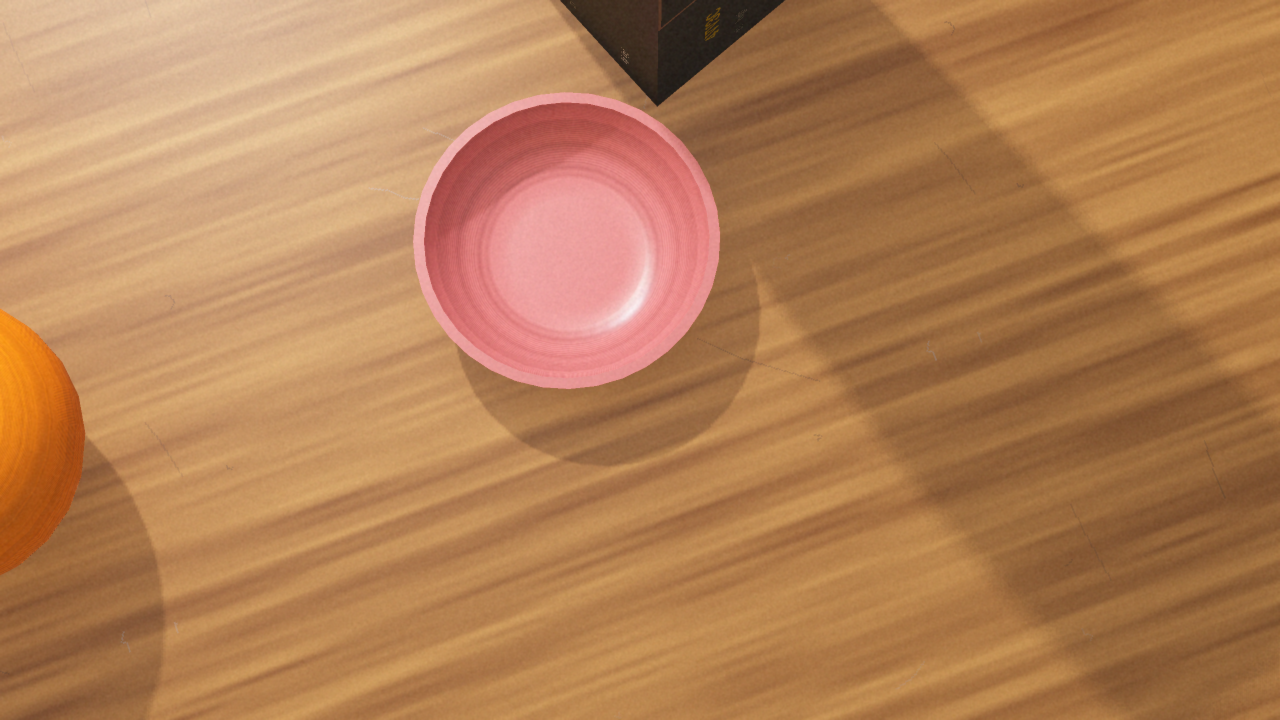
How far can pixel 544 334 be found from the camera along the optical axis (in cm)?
65.4

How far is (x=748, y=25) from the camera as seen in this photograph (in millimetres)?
672

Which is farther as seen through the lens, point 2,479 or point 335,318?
point 335,318

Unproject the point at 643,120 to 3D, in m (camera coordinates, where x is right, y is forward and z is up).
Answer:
(0.001, 0.651, 0.068)

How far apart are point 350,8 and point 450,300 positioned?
9.9 cm

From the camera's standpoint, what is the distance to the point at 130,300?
0.661m

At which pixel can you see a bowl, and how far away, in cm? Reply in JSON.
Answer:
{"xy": [566, 240], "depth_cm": 66.0}

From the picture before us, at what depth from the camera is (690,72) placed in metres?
0.668

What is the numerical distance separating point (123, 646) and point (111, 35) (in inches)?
7.08

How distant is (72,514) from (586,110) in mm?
184

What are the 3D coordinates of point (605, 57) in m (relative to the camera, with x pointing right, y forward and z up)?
(-0.010, 0.676, 0.089)

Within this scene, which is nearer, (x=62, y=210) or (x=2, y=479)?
(x=2, y=479)

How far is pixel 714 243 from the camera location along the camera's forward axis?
643mm

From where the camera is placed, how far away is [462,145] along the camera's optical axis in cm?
64.9

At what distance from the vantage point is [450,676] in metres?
0.638

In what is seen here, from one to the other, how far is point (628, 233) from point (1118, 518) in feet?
0.526

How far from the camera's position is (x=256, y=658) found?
2.097 ft
